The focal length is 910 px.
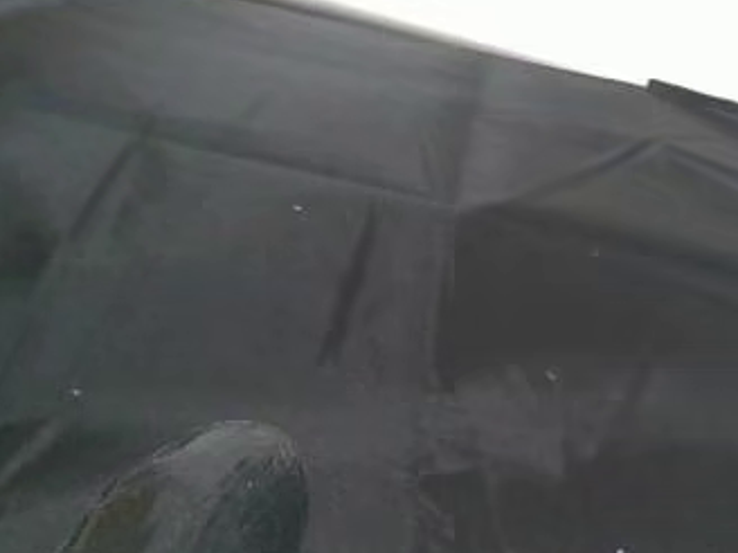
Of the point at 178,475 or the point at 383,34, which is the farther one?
the point at 383,34

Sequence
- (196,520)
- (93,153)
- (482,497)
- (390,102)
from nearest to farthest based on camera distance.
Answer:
(196,520)
(482,497)
(93,153)
(390,102)

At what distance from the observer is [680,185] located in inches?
15.58

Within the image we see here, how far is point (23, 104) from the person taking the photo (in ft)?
1.096

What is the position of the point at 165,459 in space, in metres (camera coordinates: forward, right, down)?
(0.085, -0.019, 0.017)

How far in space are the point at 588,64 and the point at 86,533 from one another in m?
0.525

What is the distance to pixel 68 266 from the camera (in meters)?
0.253

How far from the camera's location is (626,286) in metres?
0.296

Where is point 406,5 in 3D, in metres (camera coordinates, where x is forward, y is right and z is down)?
(0.554, 0.023, -0.159)

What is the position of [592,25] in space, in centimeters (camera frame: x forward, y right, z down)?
(58.2, 14.3, -15.8)

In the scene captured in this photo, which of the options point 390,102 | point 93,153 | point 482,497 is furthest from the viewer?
point 390,102

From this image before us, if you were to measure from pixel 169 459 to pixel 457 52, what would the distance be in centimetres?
48.0

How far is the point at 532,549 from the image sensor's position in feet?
0.634

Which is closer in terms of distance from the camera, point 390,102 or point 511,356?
point 511,356

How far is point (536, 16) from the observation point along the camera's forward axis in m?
0.581

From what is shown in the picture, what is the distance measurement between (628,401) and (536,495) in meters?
0.051

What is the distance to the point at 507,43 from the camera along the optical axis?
552mm

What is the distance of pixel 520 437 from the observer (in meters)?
0.224

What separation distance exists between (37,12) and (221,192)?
18.7 centimetres

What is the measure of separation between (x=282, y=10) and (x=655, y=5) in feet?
0.765

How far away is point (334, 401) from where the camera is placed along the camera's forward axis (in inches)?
8.92

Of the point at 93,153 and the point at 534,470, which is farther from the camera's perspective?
the point at 93,153

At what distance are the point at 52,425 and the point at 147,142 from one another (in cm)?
14.5
